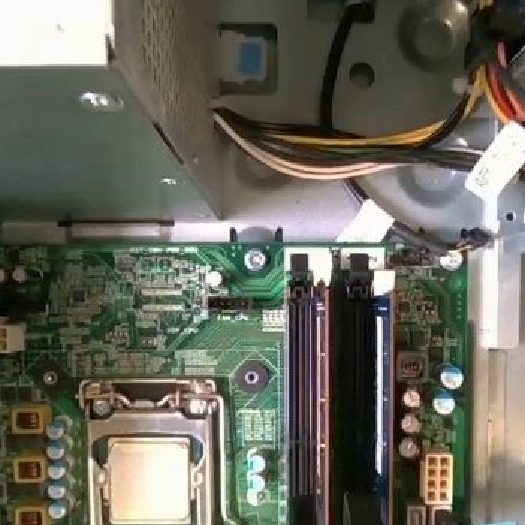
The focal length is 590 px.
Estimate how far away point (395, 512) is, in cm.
21.4
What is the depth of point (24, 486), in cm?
22.1
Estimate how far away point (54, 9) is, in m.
0.074
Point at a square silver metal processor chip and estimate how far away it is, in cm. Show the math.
Position in the image: (148, 467)
Edge pixels: (148, 437), (148, 524)
Apparent size = 524 − 437 = 87 px
Real size ≈ 3.3 cm
Depth = focal length × real size / apparent size = 590 × 3.3 / 87 = 22.4 cm
